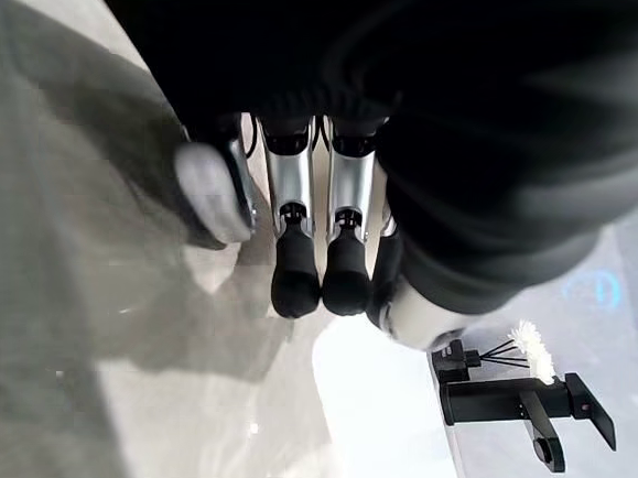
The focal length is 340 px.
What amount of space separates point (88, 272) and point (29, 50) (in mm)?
57

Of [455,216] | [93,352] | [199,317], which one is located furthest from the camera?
[199,317]

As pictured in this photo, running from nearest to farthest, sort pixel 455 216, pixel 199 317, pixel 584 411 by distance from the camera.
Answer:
pixel 455 216, pixel 199 317, pixel 584 411

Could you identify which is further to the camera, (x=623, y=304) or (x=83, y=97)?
(x=623, y=304)

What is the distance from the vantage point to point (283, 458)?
12.5cm

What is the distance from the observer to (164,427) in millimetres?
91

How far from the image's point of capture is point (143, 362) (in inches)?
3.61

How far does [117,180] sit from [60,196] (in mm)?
17

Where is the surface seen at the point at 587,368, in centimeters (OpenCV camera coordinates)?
(40.2, 19.4, 49.2)

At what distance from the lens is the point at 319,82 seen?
0.069 meters

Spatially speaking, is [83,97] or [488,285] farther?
[83,97]

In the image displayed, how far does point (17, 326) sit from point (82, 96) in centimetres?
6.3

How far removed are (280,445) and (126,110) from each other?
0.126 meters

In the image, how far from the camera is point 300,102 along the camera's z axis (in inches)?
3.00

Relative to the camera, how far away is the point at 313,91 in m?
0.072

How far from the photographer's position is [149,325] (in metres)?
0.096

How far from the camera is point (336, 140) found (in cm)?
12.5

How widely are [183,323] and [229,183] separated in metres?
0.050

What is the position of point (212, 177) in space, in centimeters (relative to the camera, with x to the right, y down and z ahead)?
(-3.6, -2.1, 12.1)

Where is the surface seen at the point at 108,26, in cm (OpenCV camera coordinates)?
(-6.4, -6.5, 11.3)

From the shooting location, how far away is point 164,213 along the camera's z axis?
4.39 inches

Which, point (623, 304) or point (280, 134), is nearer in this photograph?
point (280, 134)

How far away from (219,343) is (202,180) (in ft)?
0.182
